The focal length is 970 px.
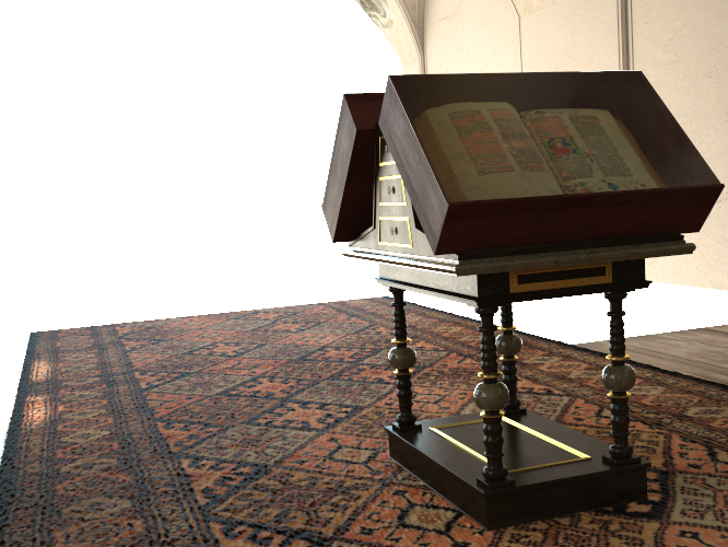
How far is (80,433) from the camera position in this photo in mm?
6484

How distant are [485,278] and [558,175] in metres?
0.51

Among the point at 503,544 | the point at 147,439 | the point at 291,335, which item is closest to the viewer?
the point at 503,544

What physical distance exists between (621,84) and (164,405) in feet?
14.0

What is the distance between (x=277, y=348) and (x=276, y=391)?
6.86 feet

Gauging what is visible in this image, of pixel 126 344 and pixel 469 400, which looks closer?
pixel 469 400

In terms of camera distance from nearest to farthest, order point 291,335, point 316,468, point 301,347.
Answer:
point 316,468 < point 301,347 < point 291,335

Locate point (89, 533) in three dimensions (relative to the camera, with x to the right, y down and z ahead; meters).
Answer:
(-1.26, 1.19, 4.48)

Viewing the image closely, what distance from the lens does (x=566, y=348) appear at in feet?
27.4

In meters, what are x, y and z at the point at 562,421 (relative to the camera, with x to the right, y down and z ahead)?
(1.21, 0.90, 5.82)

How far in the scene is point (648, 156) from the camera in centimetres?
404

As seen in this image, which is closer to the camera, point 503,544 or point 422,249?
point 503,544

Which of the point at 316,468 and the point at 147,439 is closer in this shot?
the point at 316,468

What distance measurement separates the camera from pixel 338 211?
16.7 ft

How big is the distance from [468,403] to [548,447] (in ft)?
6.17

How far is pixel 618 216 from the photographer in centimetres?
392

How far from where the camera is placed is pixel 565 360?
7.79 meters

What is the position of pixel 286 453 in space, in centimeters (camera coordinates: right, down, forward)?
(-44, 104, 560)

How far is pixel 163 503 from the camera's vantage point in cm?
483

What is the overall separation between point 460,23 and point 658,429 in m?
14.5

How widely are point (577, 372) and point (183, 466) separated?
126 inches

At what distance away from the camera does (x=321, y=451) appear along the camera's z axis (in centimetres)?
557

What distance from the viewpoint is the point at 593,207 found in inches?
151
